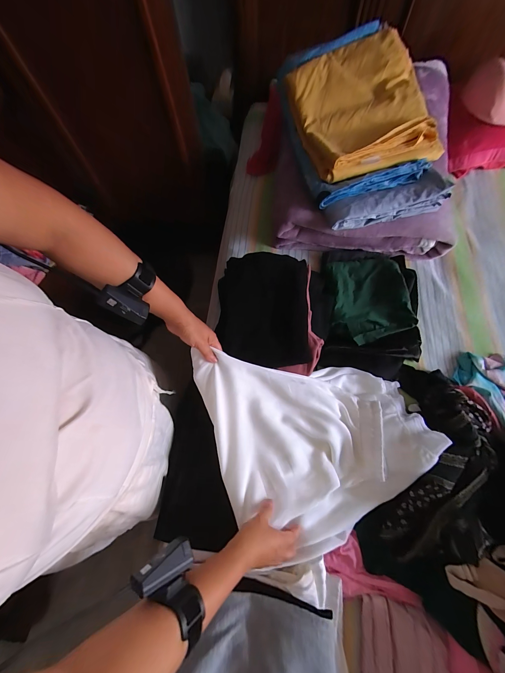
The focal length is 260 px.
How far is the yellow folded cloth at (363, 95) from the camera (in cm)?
70.5
